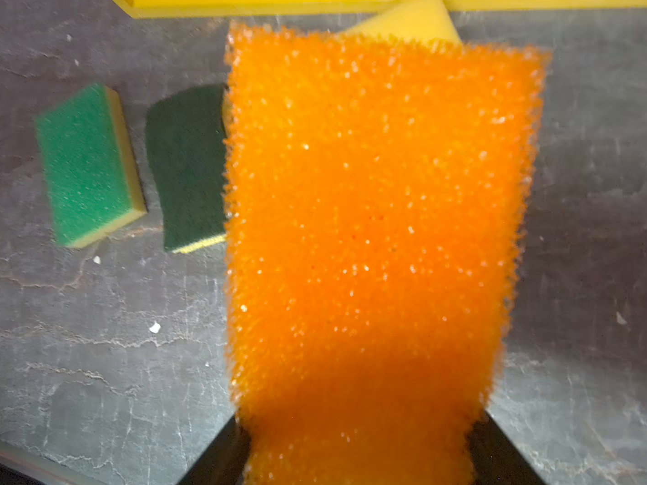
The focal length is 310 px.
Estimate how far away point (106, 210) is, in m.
0.239
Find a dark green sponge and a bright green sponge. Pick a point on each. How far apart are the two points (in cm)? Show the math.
Dark green sponge: at (184, 121), depth ≈ 23.1 cm
Bright green sponge: at (95, 195), depth ≈ 24.2 cm
Difference across the image ≈ 9.1 cm
Depth difference = 24.2 − 23.1 = 1.1 cm
Total distance = √(difference across the image² + depth difference²) = √(9.1² + 1.1²) = 9.2 cm
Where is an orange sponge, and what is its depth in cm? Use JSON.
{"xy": [381, 142], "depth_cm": 6.7}
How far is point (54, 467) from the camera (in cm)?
24.0
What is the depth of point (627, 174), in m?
0.196
